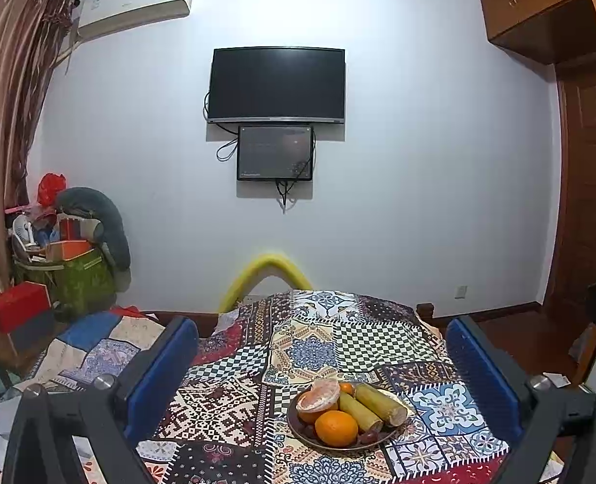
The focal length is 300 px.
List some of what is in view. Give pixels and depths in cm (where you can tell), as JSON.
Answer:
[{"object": "wooden door", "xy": [586, 210]}, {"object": "TV", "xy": [277, 85], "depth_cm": 143.2}, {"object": "brown plate", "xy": [295, 428], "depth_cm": 41.6}]

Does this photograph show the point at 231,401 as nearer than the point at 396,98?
Yes

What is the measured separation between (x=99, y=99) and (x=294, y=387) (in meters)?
1.953

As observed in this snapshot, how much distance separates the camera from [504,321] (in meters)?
1.810

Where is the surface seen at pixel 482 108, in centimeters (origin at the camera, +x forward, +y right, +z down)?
(153.9, 118.3, -86.8)

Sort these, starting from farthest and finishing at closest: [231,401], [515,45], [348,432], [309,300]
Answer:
[515,45] > [309,300] > [231,401] > [348,432]

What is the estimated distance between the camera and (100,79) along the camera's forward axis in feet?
4.642

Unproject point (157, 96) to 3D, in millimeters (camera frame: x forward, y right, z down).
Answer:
(1471, -841, -836)

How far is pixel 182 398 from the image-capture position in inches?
18.24

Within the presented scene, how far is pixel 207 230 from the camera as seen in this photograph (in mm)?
1650

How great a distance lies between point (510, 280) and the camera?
1838 mm

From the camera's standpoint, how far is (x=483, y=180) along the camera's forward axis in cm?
164.7

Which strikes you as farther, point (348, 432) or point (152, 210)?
point (152, 210)

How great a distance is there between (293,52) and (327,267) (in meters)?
1.239

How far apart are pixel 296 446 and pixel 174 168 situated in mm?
1551

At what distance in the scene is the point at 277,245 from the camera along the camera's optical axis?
5.542 feet

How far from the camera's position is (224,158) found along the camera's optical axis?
1573mm

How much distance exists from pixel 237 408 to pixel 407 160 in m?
1.569
